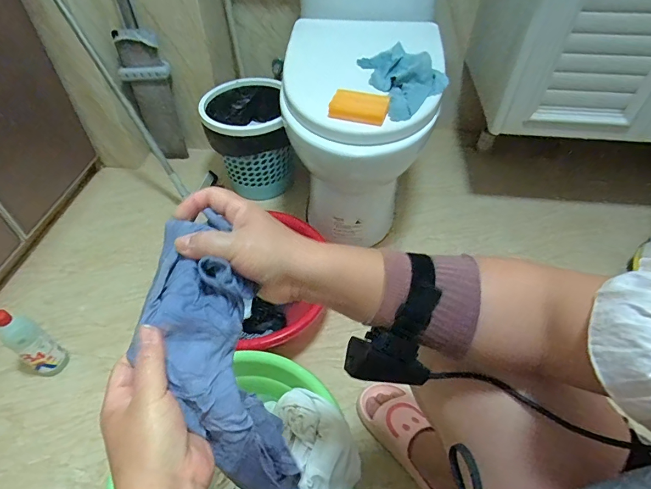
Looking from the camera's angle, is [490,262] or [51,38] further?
[51,38]

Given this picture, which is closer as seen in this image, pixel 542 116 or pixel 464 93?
pixel 542 116

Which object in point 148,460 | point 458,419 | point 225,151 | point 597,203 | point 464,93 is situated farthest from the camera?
point 464,93

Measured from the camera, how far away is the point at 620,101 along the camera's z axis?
83.9 centimetres

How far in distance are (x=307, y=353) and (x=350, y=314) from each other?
0.524 m

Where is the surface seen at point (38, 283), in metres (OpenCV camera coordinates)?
(-0.730, 0.099, 0.971)

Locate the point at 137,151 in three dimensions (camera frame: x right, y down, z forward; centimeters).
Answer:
(-60.8, -29.9, 123.4)

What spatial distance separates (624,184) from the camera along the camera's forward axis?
3.545 ft

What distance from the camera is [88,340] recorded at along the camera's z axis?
2.826ft

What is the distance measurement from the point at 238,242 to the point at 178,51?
1.010 metres

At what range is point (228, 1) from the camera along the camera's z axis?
3.740 ft

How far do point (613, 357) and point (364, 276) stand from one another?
174 millimetres

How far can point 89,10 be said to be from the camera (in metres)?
0.969

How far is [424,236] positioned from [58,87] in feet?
3.586

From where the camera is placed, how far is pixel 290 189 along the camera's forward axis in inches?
44.23

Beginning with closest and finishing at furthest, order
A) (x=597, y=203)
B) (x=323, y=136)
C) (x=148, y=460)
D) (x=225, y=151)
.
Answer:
(x=148, y=460) → (x=323, y=136) → (x=225, y=151) → (x=597, y=203)

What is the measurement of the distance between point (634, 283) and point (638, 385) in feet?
0.228

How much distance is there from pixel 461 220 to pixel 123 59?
103.8cm

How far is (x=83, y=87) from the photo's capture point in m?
1.054

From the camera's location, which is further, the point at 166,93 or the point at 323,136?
the point at 166,93

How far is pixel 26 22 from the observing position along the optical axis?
0.925 m

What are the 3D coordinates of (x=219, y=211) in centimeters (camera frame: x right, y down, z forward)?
(-9.8, -3.0, 35.8)

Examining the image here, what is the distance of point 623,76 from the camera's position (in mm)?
807
